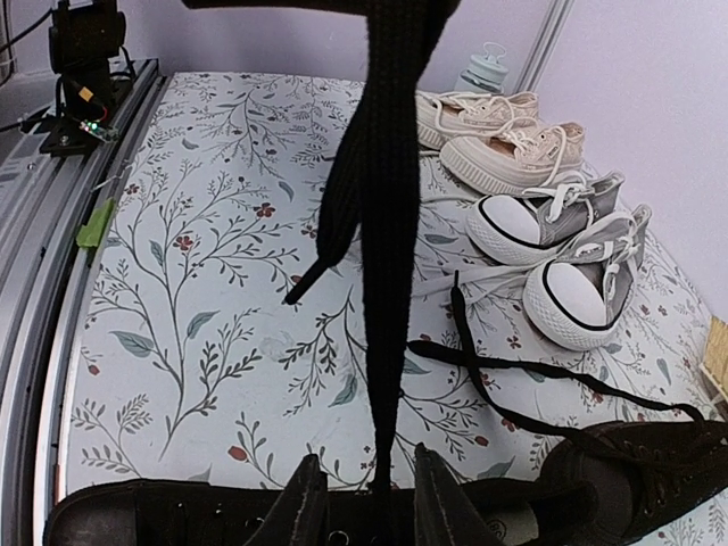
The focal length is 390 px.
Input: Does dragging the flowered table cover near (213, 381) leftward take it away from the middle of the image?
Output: yes
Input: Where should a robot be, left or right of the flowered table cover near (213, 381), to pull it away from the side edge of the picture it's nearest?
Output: right
